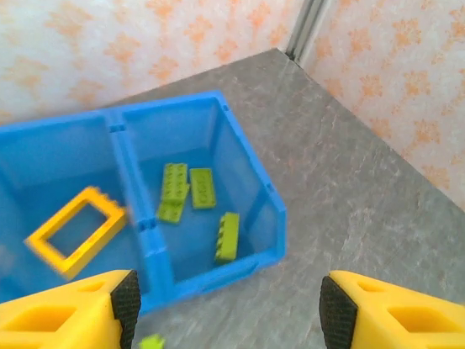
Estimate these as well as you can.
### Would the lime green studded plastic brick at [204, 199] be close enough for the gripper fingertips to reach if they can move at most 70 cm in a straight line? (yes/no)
yes

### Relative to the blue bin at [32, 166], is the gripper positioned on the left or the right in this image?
right

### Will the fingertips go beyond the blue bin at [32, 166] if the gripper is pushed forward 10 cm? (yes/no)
no

